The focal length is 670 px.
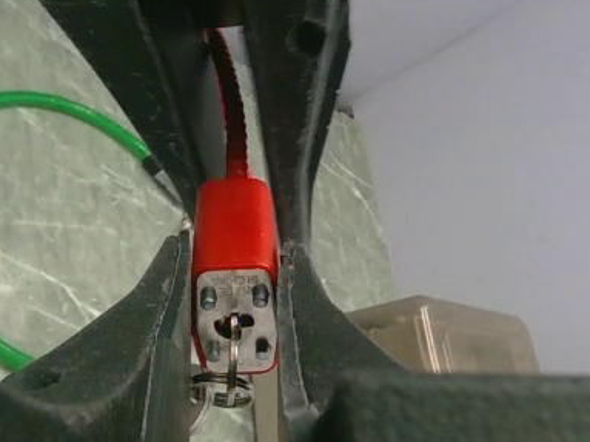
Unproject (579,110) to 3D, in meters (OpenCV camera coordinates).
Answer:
(0.339, -0.133, 0.802)

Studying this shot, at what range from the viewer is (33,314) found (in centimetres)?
52.7

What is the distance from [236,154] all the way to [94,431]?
0.124 m

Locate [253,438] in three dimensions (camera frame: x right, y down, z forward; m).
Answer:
(-0.040, 0.205, 0.647)

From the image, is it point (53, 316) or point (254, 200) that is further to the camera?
point (53, 316)

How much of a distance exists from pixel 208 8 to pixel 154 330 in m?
0.090

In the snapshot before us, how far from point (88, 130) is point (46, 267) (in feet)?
0.500

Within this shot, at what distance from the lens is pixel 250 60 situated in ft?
0.472

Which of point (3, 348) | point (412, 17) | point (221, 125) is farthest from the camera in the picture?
point (412, 17)

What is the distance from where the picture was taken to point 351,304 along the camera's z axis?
2.768 feet

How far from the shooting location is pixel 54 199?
22.85 inches

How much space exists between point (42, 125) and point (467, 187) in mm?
541

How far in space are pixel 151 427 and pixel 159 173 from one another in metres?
0.614

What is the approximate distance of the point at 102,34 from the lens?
5.30 inches

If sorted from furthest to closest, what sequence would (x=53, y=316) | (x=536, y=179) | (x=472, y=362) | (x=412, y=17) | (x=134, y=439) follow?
1. (x=412, y=17)
2. (x=536, y=179)
3. (x=472, y=362)
4. (x=53, y=316)
5. (x=134, y=439)

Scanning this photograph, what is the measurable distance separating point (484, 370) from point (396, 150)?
45.2 centimetres

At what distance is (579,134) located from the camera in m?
0.796

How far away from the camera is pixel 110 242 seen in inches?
23.91

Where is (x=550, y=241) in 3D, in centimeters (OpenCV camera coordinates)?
(29.8, 2.2, 79.6)

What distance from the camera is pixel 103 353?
8.4 cm

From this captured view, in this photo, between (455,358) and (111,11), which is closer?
(111,11)

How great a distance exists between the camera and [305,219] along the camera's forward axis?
0.574ft

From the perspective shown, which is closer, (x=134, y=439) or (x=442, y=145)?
(x=134, y=439)
